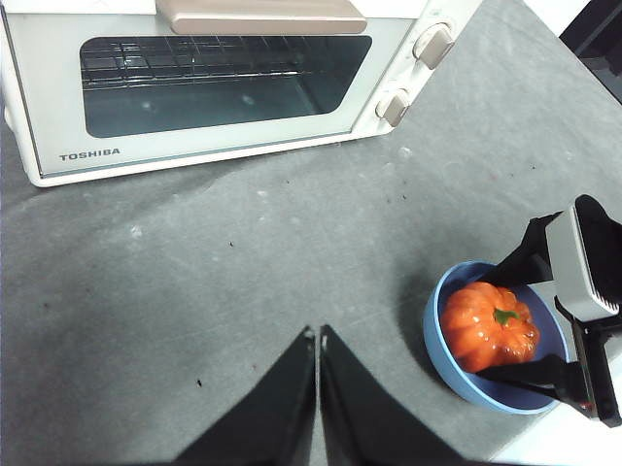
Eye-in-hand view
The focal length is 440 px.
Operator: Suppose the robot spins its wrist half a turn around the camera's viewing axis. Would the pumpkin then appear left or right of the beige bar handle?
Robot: left
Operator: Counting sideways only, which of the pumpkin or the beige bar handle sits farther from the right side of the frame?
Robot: the beige bar handle
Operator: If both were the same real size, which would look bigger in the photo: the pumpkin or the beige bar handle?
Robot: the beige bar handle
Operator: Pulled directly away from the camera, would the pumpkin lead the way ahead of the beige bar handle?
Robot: yes
